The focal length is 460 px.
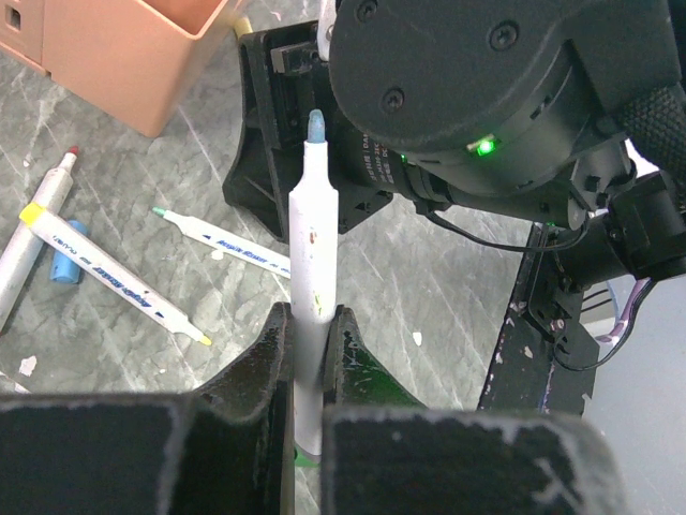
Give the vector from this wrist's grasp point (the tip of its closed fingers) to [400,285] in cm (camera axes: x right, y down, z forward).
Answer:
(5.1, 0.3, 20.7)

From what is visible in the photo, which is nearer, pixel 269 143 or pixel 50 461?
pixel 50 461

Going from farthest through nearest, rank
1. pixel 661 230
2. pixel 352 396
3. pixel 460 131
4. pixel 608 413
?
pixel 608 413
pixel 661 230
pixel 460 131
pixel 352 396

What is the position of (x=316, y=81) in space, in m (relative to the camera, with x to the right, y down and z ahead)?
(-0.011, -0.073, 0.192)

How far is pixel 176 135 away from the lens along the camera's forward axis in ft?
0.968

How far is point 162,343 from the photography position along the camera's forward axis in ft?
0.809

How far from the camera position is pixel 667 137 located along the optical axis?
120mm

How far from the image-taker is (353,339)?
0.356 ft

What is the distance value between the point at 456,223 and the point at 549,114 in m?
0.318

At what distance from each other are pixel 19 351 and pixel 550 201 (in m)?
0.236

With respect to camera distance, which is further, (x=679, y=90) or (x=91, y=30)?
(x=91, y=30)

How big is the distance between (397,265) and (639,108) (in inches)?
9.94

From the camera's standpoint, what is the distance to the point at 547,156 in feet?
0.397

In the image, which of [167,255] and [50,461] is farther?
[167,255]

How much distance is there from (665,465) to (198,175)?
532 mm

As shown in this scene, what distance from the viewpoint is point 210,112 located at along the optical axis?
0.316 metres

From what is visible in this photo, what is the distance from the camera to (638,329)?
54.1cm

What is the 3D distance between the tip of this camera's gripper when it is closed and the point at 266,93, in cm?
10.4

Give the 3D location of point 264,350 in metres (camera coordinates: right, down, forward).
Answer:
(-0.017, 0.020, 0.101)

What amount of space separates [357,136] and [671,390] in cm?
54.7

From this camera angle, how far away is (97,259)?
22.4cm

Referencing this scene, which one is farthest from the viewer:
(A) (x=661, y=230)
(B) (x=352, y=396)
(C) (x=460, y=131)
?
(A) (x=661, y=230)

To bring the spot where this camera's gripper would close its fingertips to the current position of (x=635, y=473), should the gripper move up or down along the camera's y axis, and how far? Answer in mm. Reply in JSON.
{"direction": "down", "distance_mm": 187}

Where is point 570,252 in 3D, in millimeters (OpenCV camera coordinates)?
(225, -5, 456)

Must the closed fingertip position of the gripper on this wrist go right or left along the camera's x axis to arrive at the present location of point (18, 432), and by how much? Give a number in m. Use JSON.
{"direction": "left", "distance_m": 0.016}

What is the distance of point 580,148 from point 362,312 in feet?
0.718

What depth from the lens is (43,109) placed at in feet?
0.834
